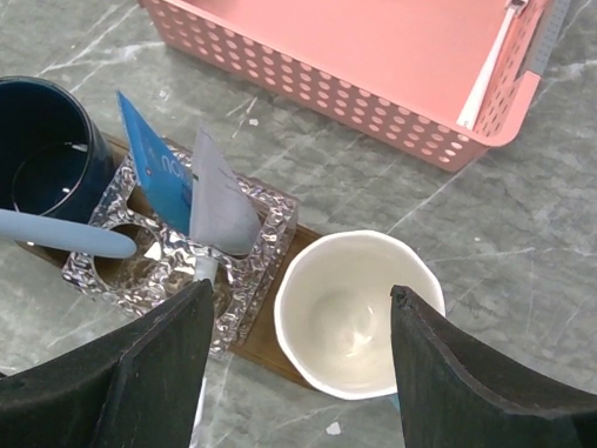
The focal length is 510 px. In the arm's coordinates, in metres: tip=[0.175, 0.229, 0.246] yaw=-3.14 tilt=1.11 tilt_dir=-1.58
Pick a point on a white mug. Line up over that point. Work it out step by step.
White mug: at (353, 309)
Going straight down, the gripper lands at: (303, 320)
Gap right in the image ≈ 0.025 m
Gap up in the image ≈ 0.006 m
Image right, in the arm's axes = (cos(yaw), sin(yaw)) = (cos(-3.14), sin(-3.14)) = (-1.000, -0.002)
Image up, in the arm's axes = (-sin(yaw), cos(yaw)) = (0.002, -1.000)
Move = gap right × image right + gap up × image up = 0.025 × (-1.000, -0.002) + 0.006 × (0.002, -1.000) = (-0.025, -0.006) m
Goal = tip + move = (0.175, 0.229) + (-0.025, -0.006) = (0.150, 0.223) m
Distance to move = √((-0.025)² + (-0.006)²) = 0.026 m
Lined up before the move (within 0.02 m)? 0.026 ≥ 0.02, so no
